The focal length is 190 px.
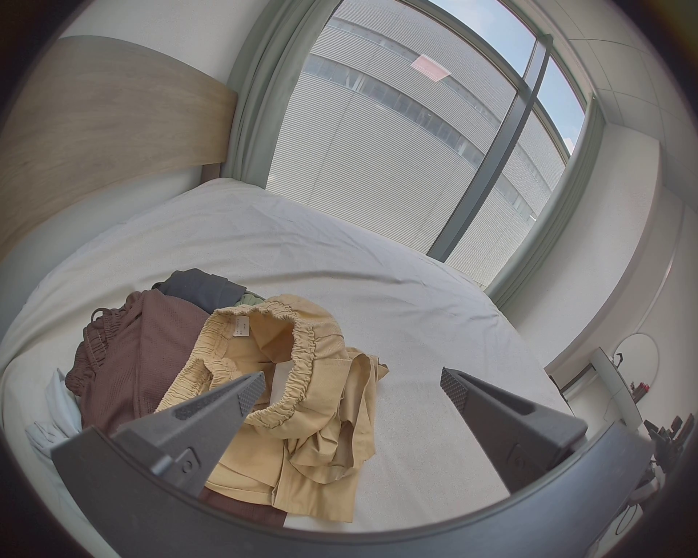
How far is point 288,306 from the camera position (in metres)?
0.205

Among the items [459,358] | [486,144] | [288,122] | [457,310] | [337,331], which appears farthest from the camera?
[486,144]

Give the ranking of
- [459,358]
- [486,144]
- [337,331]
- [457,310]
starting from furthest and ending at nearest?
[486,144] > [457,310] > [459,358] > [337,331]

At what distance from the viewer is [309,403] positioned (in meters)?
0.150

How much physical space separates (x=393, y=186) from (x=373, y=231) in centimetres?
34.2

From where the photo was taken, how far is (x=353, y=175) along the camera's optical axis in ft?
3.609

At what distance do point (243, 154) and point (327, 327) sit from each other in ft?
3.610

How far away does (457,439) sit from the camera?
26.7 centimetres

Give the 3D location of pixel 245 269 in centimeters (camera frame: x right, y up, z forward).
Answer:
(-23.9, 2.2, 40.0)

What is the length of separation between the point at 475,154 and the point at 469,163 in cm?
9.1

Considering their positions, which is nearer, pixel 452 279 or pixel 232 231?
pixel 232 231

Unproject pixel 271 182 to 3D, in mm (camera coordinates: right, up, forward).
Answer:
(-487, 603, 1047)

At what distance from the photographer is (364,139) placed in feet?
3.212

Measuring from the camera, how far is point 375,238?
1072 mm

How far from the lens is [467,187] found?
3.939 ft

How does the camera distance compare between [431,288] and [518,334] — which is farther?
[518,334]

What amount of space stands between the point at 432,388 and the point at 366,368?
22.2cm

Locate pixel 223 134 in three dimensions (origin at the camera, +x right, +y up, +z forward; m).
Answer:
(-0.638, 0.735, 0.689)

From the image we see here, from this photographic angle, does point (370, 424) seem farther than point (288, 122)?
No

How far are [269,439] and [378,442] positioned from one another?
168 millimetres

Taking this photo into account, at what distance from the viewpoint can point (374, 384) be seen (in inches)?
10.06

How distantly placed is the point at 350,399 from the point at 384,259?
27.30 inches

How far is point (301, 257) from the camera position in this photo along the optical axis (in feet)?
1.814
